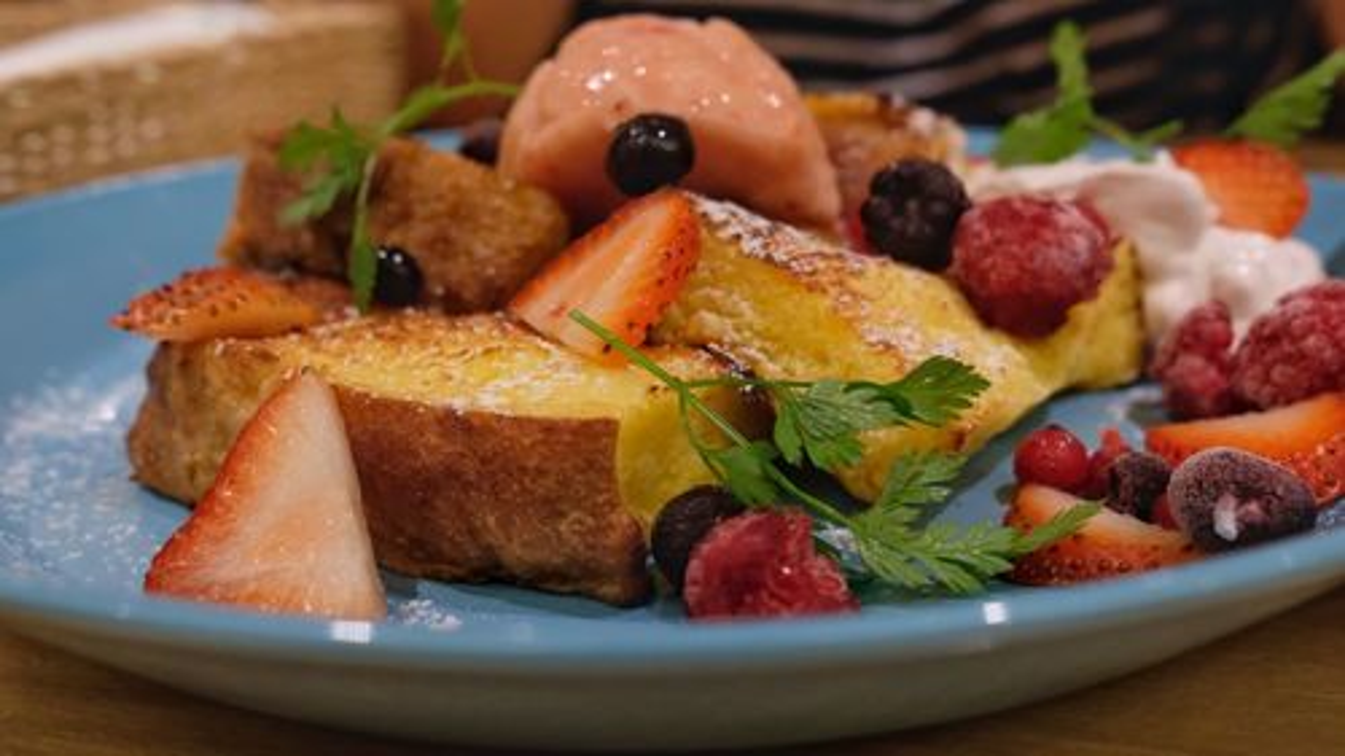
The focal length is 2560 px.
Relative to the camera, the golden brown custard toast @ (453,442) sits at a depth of 33.4 centimeters.
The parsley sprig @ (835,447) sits 32.6 centimeters from the camera.
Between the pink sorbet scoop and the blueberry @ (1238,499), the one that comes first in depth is the blueberry.
